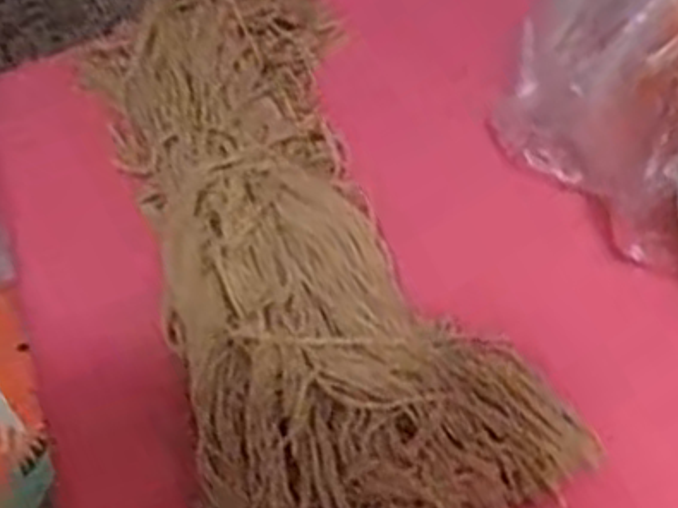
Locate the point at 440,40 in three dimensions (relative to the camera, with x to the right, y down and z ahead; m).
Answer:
(0.067, -0.141, 0.750)

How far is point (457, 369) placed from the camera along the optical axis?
45.1 centimetres

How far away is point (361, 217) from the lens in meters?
0.503

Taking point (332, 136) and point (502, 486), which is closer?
point (502, 486)

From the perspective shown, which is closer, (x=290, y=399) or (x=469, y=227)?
(x=290, y=399)

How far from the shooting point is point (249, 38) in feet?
2.084

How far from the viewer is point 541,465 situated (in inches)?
17.14

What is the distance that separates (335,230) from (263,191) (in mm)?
47

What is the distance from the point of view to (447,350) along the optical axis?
0.459m

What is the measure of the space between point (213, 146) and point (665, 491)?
25.6 centimetres

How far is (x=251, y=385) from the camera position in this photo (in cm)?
45.7

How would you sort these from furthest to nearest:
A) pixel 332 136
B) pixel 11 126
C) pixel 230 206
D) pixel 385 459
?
pixel 11 126 → pixel 332 136 → pixel 230 206 → pixel 385 459

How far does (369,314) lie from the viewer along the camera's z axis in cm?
47.3

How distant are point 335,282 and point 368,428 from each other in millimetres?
86

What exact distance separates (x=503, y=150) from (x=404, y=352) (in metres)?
0.166

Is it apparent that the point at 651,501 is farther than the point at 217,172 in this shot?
No

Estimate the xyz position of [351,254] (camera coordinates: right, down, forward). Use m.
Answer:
(0.005, 0.000, 0.498)

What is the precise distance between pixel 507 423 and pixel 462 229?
0.602 feet

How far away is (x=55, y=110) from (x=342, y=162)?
0.224 meters

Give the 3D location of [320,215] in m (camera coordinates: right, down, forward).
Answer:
(-0.008, -0.017, 0.505)

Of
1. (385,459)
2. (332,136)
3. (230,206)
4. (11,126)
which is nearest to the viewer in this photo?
(385,459)

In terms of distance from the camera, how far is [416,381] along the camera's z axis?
1.461ft

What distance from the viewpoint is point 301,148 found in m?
0.580
